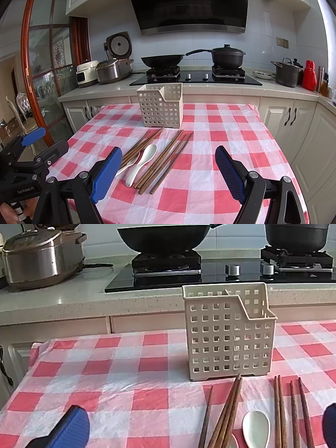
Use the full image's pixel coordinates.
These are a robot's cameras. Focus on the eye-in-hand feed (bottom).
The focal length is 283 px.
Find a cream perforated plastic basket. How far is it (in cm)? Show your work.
Position in the image: (228, 339)
Endpoints: (186, 334), (274, 326)
Size in pixels = sqrt((274 - 186)^2 + (334 - 326)^2) = 88 px
Physical size: about 14.5 cm
Distance = focal length * physical size / size in pixels = 283 * 14.5 / 88 = 46.6 cm
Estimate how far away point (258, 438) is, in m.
0.331
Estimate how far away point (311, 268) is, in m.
0.907
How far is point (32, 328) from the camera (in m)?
0.641
